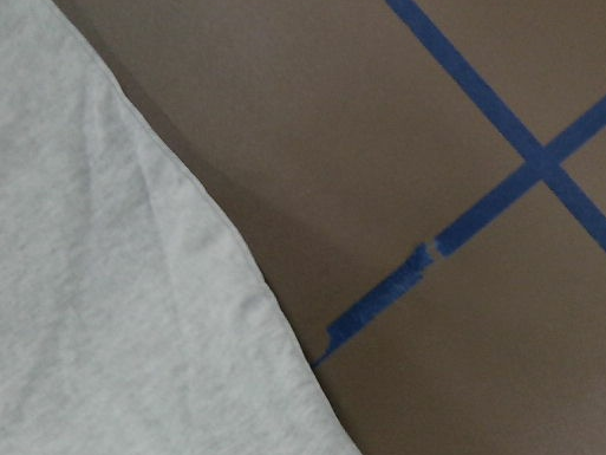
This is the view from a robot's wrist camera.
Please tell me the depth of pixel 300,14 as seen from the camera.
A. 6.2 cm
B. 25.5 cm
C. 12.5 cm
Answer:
B.
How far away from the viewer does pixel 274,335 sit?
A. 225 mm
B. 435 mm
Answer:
A.
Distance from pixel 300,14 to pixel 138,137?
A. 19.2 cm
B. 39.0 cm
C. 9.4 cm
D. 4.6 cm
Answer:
C.
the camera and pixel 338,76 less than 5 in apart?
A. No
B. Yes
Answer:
A.
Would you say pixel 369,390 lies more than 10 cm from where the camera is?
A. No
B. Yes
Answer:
B.
